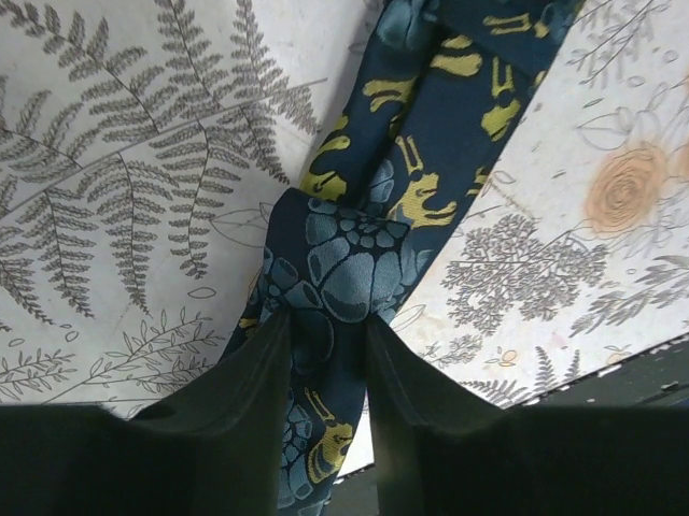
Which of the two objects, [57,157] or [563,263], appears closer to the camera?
[57,157]

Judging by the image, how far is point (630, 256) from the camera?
0.725ft

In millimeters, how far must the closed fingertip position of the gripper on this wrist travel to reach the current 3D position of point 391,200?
44

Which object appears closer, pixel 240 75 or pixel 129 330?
pixel 240 75

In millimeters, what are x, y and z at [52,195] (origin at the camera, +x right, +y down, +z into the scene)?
(-86, -19, 134)

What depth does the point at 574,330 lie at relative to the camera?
9.22 inches

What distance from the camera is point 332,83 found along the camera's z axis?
0.472 feet

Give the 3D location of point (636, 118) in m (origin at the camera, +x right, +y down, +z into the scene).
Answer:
(0.116, -0.055, 0.185)

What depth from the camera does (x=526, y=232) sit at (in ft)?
0.64

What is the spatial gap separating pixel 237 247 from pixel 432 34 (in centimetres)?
9.1

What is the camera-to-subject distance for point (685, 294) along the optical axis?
24.8cm

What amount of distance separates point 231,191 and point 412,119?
62 millimetres

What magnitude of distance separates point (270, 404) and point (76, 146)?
9.2cm

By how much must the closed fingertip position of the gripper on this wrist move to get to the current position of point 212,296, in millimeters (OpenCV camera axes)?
(-42, -7, 16)

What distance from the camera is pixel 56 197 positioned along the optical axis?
0.442 feet

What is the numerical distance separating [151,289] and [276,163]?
61mm

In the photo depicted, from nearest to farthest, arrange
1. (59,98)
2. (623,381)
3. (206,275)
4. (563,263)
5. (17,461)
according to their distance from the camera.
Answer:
(17,461), (59,98), (206,275), (563,263), (623,381)

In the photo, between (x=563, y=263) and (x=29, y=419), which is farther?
(x=563, y=263)

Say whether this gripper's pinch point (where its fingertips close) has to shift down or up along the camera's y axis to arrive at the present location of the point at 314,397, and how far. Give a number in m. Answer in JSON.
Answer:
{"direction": "down", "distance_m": 0.023}

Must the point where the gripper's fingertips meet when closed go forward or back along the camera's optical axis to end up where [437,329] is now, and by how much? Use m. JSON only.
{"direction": "forward", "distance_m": 0.057}

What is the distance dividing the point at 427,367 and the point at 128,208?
10.3cm

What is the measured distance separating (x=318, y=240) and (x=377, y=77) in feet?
0.17

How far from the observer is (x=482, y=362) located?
22.5cm

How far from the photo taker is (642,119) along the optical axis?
0.611 ft

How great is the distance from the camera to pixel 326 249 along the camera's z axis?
0.432ft

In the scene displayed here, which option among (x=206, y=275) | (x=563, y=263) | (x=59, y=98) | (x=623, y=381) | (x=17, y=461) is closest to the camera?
(x=17, y=461)

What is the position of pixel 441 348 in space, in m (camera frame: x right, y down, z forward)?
(0.044, 0.042, 0.212)
